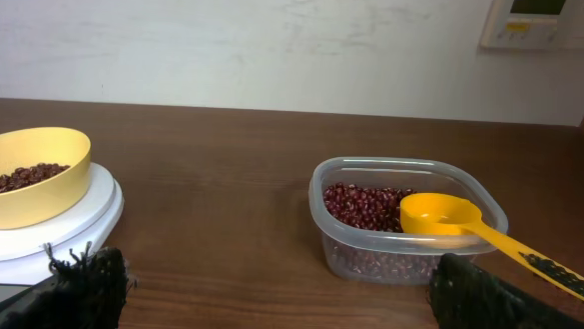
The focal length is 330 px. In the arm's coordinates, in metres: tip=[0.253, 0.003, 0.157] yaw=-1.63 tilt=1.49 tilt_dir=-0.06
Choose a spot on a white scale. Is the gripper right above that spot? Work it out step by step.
White scale: pixel (7, 259)
Going straight down, the gripper lands: below the picture
Gap right in the picture ≈ -0.223 m
Gap up in the picture ≈ 0.119 m
Picture right, in the arm's axes = (cos(yaw), sin(yaw)) = (cos(-1.63), sin(-1.63)) = (-0.059, -0.998)
Picture up, in the arm's axes = (-sin(yaw), cos(yaw)) = (0.998, -0.059)
Move = gap right × picture right + gap up × picture up = -0.223 × (-0.059, -0.998) + 0.119 × (0.998, -0.059) = (0.132, 0.216) m
Target = tip + move = (0.253, 0.003) + (0.132, 0.216) = (0.385, 0.219) m
Distance to move = √(0.132² + 0.216²) = 0.253 m
Lined up (within 0.02 m)? 0.253 ≥ 0.02, so no
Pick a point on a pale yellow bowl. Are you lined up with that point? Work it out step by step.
Pale yellow bowl: pixel (13, 209)
Going straight down, the gripper lands: below the picture
Gap right in the picture ≈ -0.216 m
Gap up in the picture ≈ 0.135 m
Picture right, in the arm's axes = (cos(yaw), sin(yaw)) = (cos(-1.63), sin(-1.63)) = (-0.059, -0.998)
Picture up, in the arm's axes = (-sin(yaw), cos(yaw)) = (0.998, -0.059)
Move = gap right × picture right + gap up × picture up = -0.216 × (-0.059, -0.998) + 0.135 × (0.998, -0.059) = (0.147, 0.208) m
Target = tip + move = (0.253, 0.003) + (0.147, 0.208) = (0.400, 0.211) m
Distance to move = √(0.147² + 0.208²) = 0.255 m
Lined up (within 0.02 m)? 0.255 ≥ 0.02, so no
